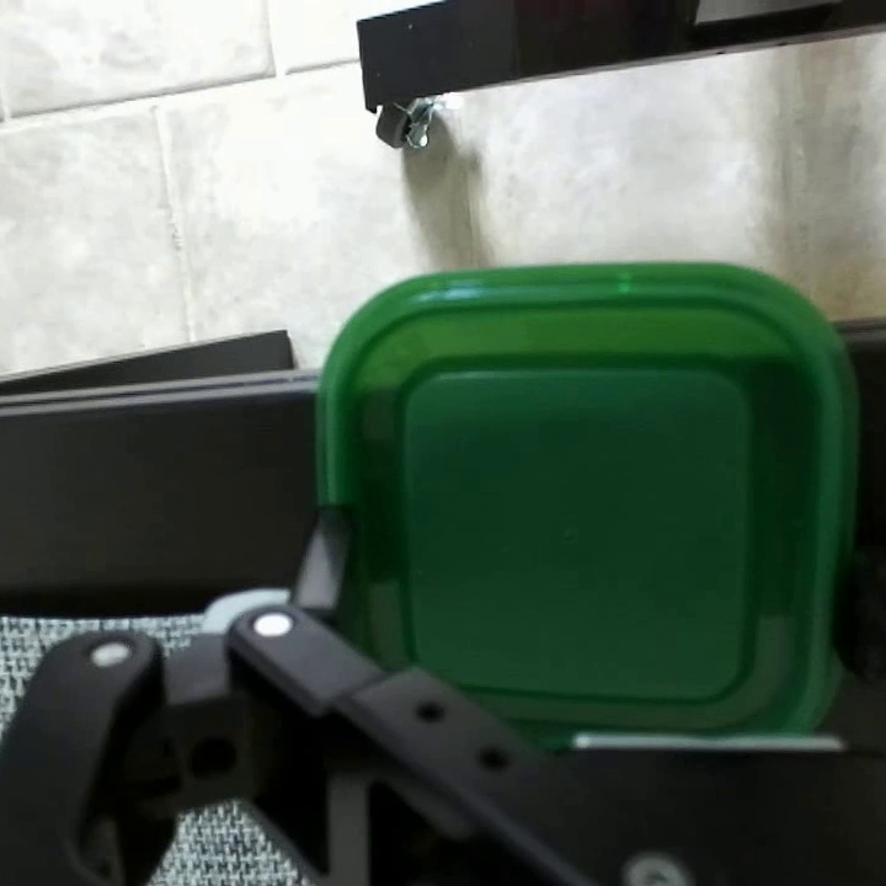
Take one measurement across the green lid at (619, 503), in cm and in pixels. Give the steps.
Physical span: about 8.2 cm
Endpoints: (344, 511), (851, 497)
Span in pixels = sqrt((851 - 344)^2 + (511 - 497)^2) = 507 px
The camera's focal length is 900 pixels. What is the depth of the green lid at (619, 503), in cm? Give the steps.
Depth = focal length * physical span / span in pixels = 900 * 8.2 / 507 = 14.6 cm
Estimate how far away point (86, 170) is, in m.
0.944
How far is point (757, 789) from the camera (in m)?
0.090
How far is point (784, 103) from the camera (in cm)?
79.2
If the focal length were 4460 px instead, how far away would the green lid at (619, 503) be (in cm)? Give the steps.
Depth = focal length * physical span / span in pixels = 4460 * 8.2 / 507 = 72.1 cm
